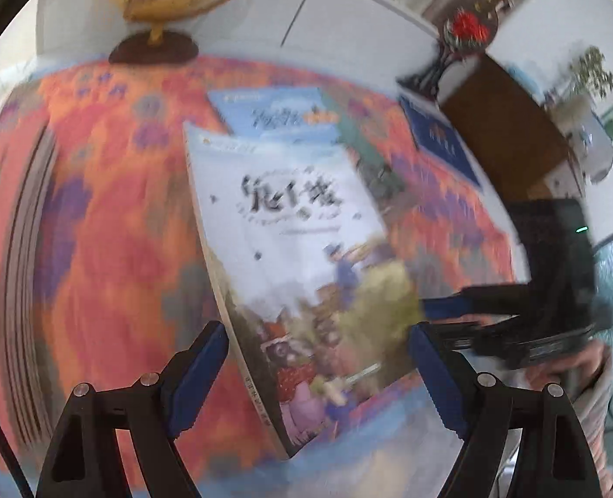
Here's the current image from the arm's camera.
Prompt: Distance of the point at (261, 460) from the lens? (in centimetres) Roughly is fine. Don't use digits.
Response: twelve centimetres

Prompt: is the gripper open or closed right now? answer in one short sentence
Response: the gripper is open, with its two fingers spread apart.

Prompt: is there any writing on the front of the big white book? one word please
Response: yes

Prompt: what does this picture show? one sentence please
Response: a wrist camera view of a white illustrated book on a colorful orange and purple patterned cloth, with gripper fingers in front, another black gripper on the right, and various items around the edge of the table.

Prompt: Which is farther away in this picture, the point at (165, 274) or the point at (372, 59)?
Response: the point at (372, 59)

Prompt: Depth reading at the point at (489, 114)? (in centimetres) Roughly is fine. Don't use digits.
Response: fifty-three centimetres

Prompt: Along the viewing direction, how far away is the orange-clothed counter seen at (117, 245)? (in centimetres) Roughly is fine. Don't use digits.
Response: fifteen centimetres

